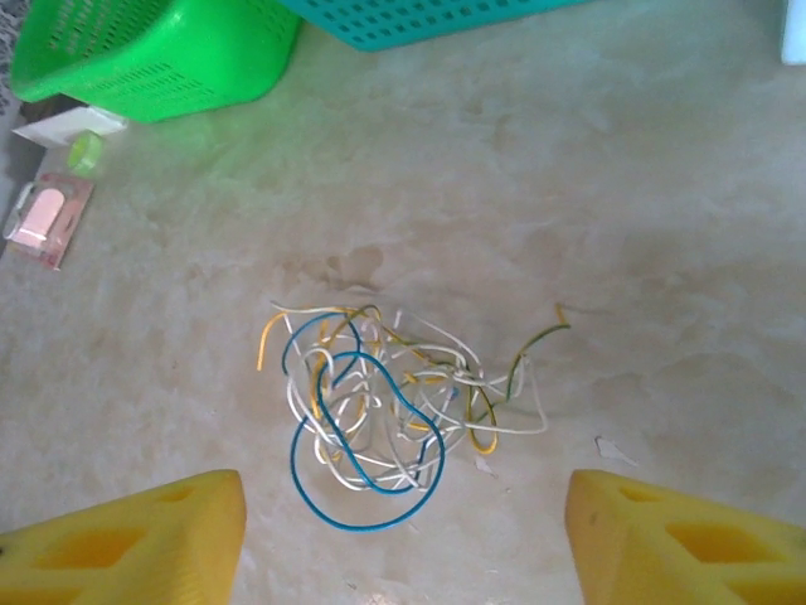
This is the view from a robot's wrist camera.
Lateral shift needed to align the end effector with the green basket at (144, 59)?
Answer:
left by 6.1 in
Euclidean distance, fingertips → the teal basket at (365, 24)?
Answer:
about 11.0 in
Up or down from the gripper's aim in the wrist cam: how far to the green basket at (144, 59)?
Answer:
up by 3.1 in
